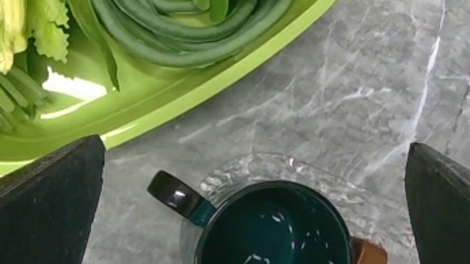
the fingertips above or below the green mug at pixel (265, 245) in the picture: above
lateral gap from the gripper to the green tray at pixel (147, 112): 6.4 cm left
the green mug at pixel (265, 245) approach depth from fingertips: 6.5 cm
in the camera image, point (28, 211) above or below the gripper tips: below
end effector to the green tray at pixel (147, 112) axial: 9.3 cm
